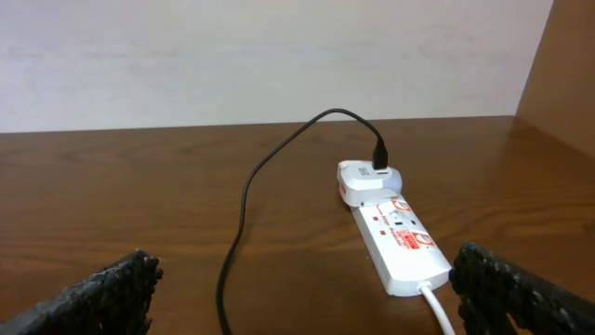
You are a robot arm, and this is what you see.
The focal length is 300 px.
distance left right from fingers to the socket at pixel 395,236?
Answer: right 0.102 m
If the hand keeps moving straight where it points, how far until the fingertips are level with the socket at pixel 395,236?
Answer: 0.178 m
